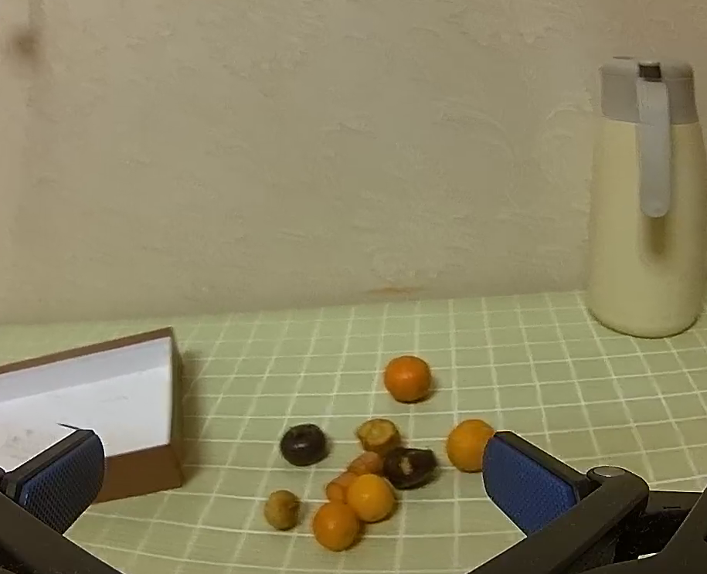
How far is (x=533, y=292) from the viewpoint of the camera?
27.04 inches

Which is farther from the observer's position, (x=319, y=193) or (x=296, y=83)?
(x=319, y=193)

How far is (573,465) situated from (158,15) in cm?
62.6

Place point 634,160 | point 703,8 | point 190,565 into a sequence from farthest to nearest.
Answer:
point 703,8, point 634,160, point 190,565

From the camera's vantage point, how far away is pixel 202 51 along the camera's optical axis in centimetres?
60.7

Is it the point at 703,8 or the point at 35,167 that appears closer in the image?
the point at 703,8

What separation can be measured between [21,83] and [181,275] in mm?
342

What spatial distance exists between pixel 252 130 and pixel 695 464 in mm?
563

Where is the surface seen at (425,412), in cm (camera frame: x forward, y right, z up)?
(49.7, 6.4, -10.9)

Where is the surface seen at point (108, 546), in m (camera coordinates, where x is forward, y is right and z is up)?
(0.378, -0.182, -0.198)

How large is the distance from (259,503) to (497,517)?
7.03 inches

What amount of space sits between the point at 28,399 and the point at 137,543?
29.3 centimetres

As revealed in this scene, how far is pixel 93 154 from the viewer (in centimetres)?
67.0

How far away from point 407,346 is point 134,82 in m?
0.441

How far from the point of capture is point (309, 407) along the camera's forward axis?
0.523 metres

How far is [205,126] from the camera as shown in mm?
644

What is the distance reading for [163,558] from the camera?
0.367 m

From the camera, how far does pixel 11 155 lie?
0.679 m

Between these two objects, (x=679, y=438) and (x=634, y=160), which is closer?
(x=679, y=438)

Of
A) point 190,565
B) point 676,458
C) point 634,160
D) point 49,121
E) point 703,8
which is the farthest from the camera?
point 49,121

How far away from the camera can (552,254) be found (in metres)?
0.665

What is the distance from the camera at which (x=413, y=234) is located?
0.675 m

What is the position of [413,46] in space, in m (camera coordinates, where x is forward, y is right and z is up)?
(0.585, 0.069, 0.258)
